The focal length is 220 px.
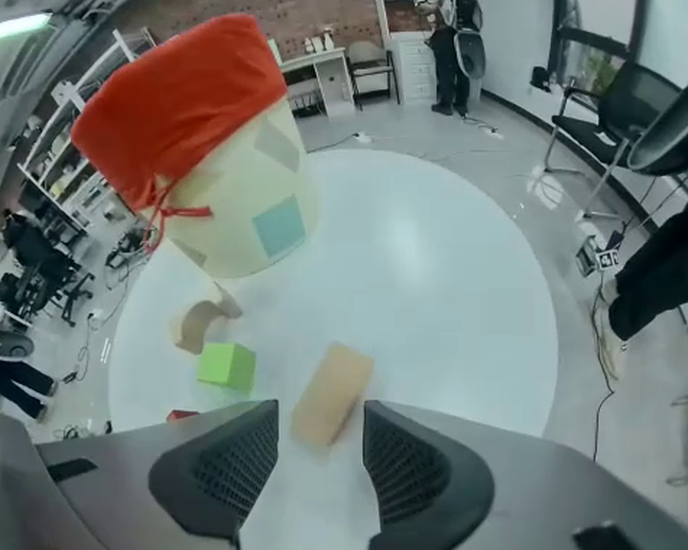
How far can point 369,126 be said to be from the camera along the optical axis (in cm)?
188.4

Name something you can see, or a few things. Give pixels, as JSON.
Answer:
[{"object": "pale arch-shaped block", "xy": [201, 325]}, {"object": "white round table", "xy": [443, 280]}, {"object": "container", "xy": [201, 136]}, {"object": "tan block", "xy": [331, 391]}, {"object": "green cube", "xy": [224, 365]}]

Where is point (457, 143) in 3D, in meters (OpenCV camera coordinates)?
(0.892, -1.026, 1.511)

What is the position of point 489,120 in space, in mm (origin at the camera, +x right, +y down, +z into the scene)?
(1430, -1511, 1736)

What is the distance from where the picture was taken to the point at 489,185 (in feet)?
3.936

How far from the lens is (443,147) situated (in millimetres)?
1496

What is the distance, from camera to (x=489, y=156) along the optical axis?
54.16 inches

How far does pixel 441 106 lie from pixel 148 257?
3.091 meters

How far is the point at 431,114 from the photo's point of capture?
189.4 centimetres

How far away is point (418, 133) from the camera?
1.670 metres

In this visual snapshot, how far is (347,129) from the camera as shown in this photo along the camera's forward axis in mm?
1923

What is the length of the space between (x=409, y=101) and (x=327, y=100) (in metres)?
0.917

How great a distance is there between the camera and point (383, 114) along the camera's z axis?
2022 mm

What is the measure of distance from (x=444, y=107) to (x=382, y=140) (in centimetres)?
96.4
